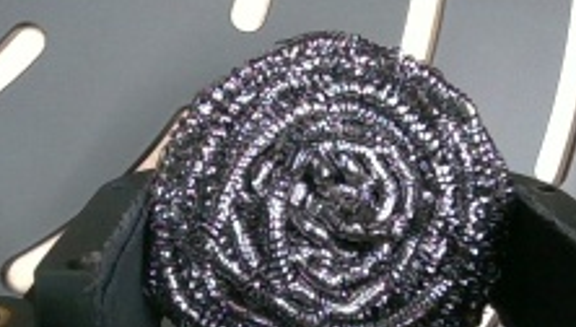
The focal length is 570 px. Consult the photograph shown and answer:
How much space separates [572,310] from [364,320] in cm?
2.7

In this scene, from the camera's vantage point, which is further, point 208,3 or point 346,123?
point 208,3

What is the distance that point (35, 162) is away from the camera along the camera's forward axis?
12.3 centimetres

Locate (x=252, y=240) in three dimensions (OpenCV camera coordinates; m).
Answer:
(-0.005, 0.011, 0.081)

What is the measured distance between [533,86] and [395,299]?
0.269 feet

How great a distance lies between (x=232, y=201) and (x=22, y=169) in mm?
65

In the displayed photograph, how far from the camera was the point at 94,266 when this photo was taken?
6.9 cm

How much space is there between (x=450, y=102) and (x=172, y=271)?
49 mm

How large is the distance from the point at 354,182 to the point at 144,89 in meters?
0.065

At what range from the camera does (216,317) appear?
0.081 metres

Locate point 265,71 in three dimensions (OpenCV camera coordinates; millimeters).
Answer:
(-3, -14, 85)

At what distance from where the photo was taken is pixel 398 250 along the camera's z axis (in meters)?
0.082

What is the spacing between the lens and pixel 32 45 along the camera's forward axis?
0.410 ft

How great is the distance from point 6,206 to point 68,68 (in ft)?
0.109

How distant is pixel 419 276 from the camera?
8.2cm

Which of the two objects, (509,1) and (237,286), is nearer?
(237,286)

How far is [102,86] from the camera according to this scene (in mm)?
126

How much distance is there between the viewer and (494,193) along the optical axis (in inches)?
3.41

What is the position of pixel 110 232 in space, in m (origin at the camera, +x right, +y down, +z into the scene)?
(-0.024, 0.009, 0.076)

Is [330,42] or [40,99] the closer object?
[330,42]

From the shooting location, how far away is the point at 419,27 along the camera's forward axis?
0.448 feet
